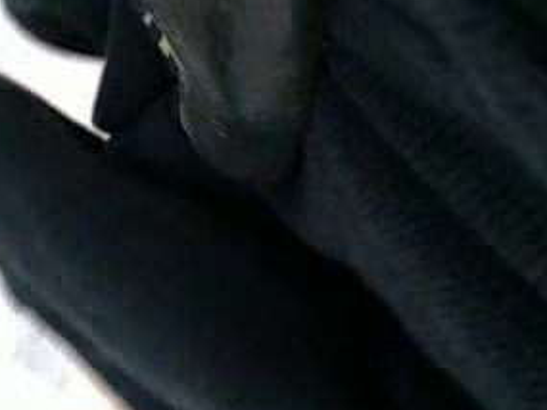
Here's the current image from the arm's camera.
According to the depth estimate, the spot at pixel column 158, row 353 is 9.2 cm from the camera.
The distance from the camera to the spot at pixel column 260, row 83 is 7.3 cm.
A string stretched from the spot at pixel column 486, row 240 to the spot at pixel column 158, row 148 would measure 4.9 cm.
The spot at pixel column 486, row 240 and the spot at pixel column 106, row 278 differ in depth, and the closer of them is the spot at pixel column 486, row 240.
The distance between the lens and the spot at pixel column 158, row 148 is 10.2 cm.
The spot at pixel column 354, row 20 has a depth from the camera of 6.8 cm.
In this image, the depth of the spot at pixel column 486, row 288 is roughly 6.8 cm.
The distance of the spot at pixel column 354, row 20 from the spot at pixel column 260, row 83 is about 1.1 cm.
